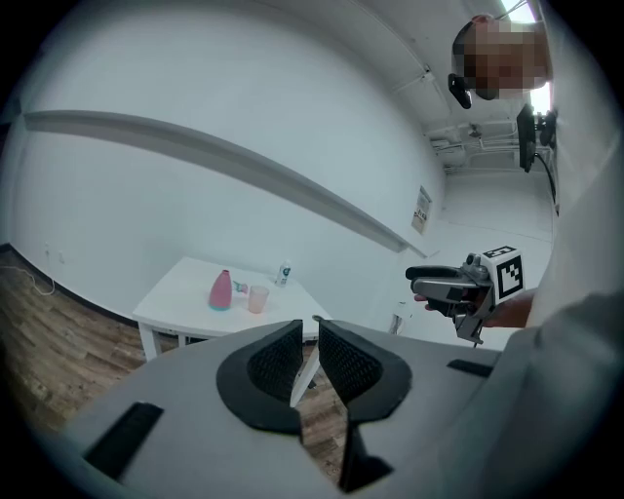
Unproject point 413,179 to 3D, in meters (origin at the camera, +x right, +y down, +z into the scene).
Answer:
(1.200, -0.833, 1.476)

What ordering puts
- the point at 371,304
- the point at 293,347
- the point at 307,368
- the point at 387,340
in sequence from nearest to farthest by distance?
the point at 387,340, the point at 293,347, the point at 307,368, the point at 371,304

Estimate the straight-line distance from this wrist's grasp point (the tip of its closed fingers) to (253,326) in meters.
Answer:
0.483

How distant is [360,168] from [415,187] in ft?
3.186

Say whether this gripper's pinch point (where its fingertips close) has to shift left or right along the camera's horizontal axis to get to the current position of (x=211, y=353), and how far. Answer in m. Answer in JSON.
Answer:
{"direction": "left", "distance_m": 0.062}

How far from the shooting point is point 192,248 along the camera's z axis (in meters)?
0.807

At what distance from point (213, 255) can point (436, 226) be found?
2940 millimetres

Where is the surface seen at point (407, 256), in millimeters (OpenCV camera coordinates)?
(1261, 107, 1802)

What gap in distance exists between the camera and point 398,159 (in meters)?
1.290

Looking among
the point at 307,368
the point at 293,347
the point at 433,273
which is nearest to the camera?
the point at 293,347

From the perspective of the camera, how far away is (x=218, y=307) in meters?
0.463

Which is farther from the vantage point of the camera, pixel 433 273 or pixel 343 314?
pixel 343 314

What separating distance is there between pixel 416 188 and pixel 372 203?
34.64 inches

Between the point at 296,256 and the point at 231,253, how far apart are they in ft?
1.608

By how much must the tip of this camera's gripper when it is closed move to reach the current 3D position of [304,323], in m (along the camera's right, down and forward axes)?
(-0.050, 0.282, 0.511)

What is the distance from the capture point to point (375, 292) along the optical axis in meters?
1.762

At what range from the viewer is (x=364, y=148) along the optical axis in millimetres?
1074

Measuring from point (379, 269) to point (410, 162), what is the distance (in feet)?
4.429

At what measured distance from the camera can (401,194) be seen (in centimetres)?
139.7

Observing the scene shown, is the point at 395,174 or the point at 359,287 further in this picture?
the point at 359,287

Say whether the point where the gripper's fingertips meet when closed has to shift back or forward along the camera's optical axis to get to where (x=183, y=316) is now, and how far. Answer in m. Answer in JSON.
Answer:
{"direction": "forward", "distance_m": 0.244}

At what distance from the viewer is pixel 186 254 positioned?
0.795 metres

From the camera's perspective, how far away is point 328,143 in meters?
0.927

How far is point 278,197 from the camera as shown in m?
1.009

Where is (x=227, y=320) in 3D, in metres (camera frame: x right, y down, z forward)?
(-0.302, 0.250, 0.443)

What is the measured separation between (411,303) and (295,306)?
2.138m

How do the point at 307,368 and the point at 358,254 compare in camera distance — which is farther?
the point at 358,254
